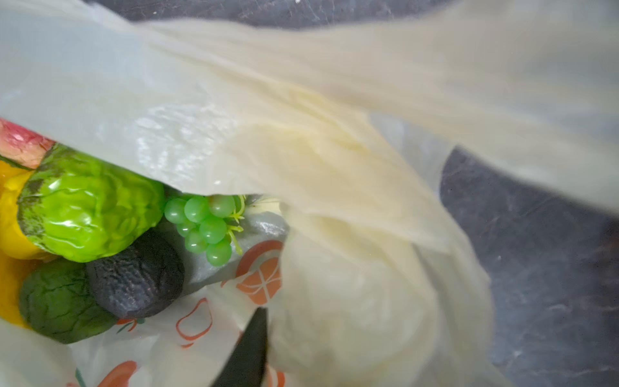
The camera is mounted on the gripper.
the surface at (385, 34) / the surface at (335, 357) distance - 23.2 centimetres.
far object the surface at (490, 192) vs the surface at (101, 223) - The surface at (490, 192).
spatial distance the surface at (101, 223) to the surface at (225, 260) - 7.7 centimetres.
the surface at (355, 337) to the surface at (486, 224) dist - 13.3 centimetres.
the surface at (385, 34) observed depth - 19.5 centimetres.
